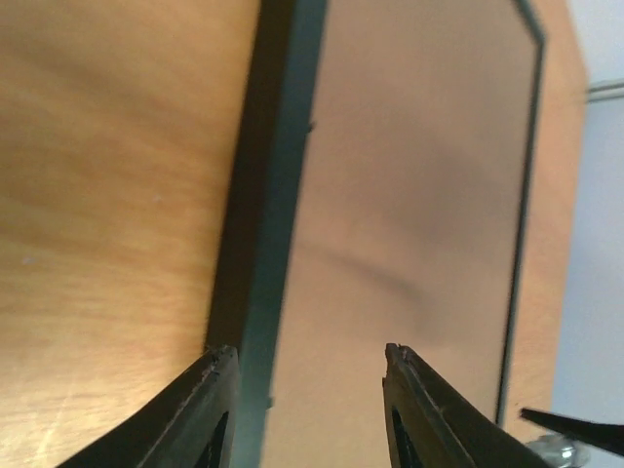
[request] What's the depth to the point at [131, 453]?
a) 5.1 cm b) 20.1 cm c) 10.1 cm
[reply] a
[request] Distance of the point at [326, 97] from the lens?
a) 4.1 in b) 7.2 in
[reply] b
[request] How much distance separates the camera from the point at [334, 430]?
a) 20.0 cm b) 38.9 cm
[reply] a
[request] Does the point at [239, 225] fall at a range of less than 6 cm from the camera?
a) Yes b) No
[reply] b
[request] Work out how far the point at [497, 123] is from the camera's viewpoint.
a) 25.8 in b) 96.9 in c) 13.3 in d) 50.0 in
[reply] c
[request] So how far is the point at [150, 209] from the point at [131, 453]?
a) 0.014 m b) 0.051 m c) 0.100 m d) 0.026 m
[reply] c
